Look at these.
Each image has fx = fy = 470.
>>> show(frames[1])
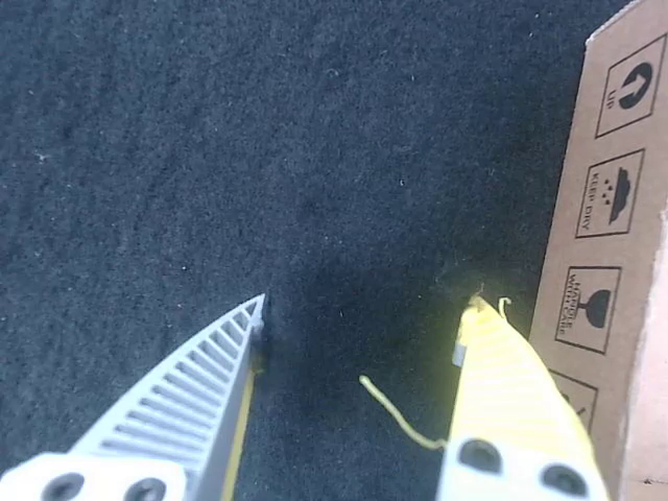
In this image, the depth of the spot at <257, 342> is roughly 11.4 centimeters.
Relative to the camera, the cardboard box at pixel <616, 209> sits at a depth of 12.0 centimeters.
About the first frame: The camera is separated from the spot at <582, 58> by 15.8 centimeters.
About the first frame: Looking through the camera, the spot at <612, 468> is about 10.0 centimeters away.
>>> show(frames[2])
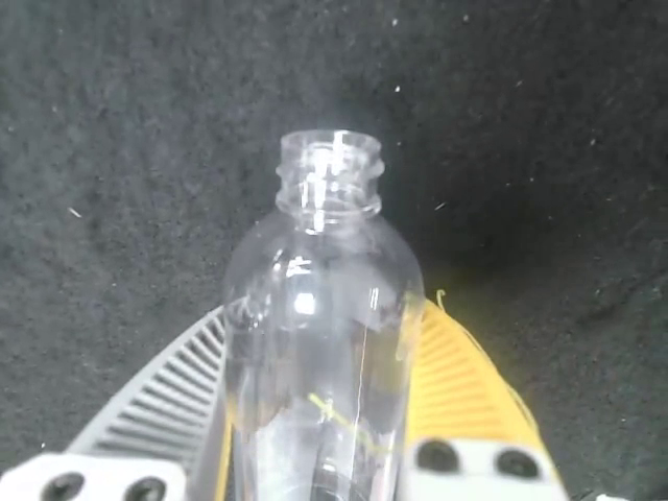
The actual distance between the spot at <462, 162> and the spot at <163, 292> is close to 8.6 centimeters.
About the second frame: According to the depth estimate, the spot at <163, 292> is 13.2 centimeters from the camera.
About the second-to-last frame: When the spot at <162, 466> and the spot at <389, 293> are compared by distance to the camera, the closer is the spot at <162, 466>.
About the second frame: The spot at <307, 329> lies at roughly 9.2 centimeters from the camera.
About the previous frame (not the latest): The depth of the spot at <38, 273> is 14.4 centimeters.
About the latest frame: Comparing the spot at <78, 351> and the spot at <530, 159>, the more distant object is the spot at <78, 351>.
